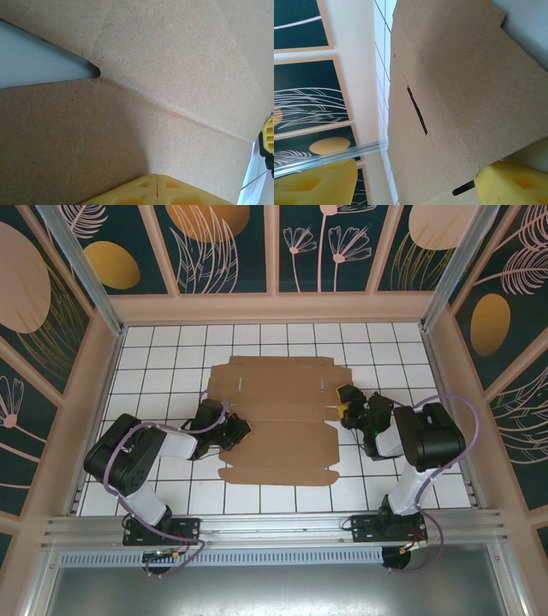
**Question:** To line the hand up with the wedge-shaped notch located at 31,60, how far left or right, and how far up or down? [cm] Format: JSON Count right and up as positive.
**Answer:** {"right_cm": -3.3, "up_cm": 6.1}

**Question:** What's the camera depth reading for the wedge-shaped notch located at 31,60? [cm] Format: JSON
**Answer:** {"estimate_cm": 5.2}

